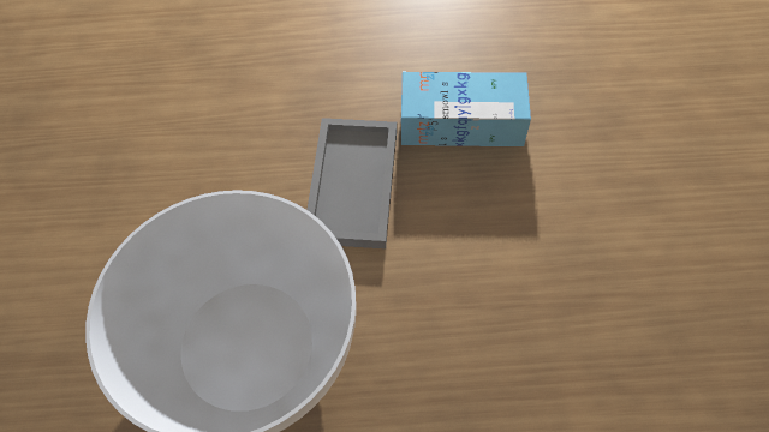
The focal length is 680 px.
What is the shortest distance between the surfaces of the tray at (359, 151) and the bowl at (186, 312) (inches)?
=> around 1.2 inches
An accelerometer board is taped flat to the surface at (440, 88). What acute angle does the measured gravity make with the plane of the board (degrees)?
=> around 90°
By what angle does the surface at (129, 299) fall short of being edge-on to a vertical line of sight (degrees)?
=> around 19°
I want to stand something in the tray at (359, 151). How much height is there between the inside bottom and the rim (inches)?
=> around 0.3 inches
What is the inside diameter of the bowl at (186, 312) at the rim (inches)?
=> around 7.1 inches
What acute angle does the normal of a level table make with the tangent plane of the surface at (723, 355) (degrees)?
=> around 90°
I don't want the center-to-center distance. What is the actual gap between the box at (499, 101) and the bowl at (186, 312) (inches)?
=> around 5.7 inches
